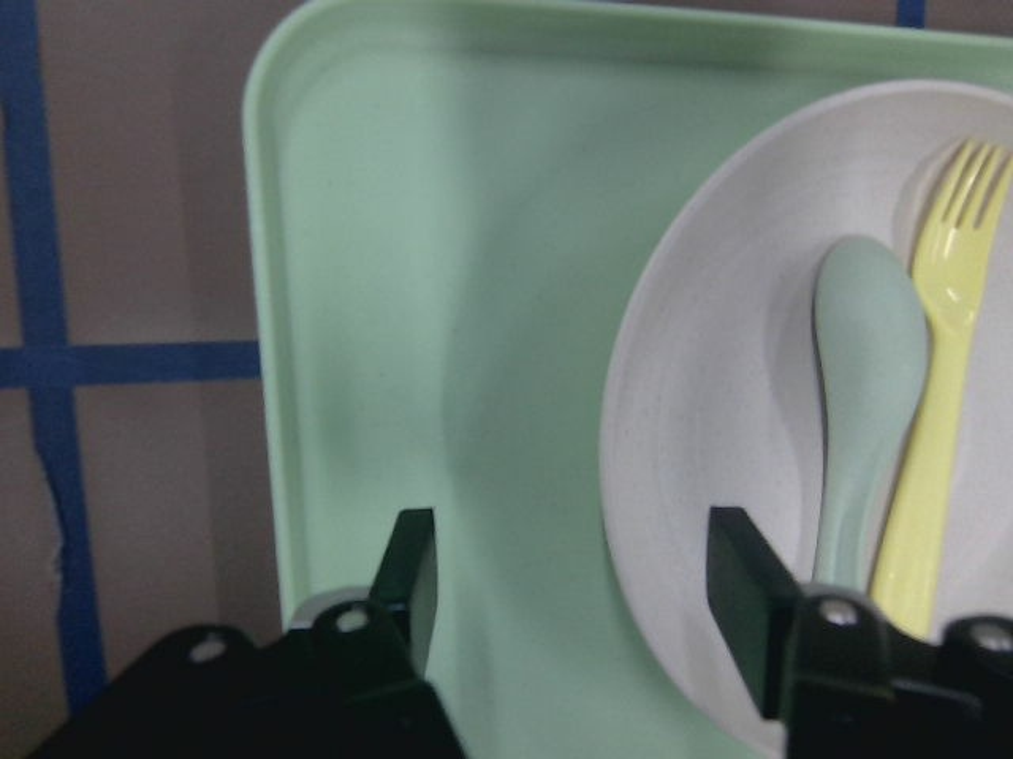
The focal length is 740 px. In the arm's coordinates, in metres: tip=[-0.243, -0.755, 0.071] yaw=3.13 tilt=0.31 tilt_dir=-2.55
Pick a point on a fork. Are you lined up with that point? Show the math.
Fork: pixel (940, 348)
Going straight down, the gripper lands at: (519, 509)
Offset right in the picture ≈ 0.128 m
Offset up in the picture ≈ 0.044 m
Picture right, in the arm's axes = (cos(yaw), sin(yaw)) = (cos(3.13), sin(3.13)) = (-1.000, 0.012)
Picture up, in the arm's axes = (-sin(yaw), cos(yaw)) = (-0.012, -1.000)
Move = offset right × picture right + offset up × picture up = 0.128 × (-1.000, 0.012) + 0.044 × (-0.012, -1.000) = (-0.129, -0.042) m
Target = tip + move = (-0.243, -0.755) + (-0.129, -0.042) = (-0.372, -0.797) m
Length of the move = √((-0.129)² + (-0.042)²) = 0.136 m
Lined up (within 0.02 m)? 0.136 ≥ 0.02, so no
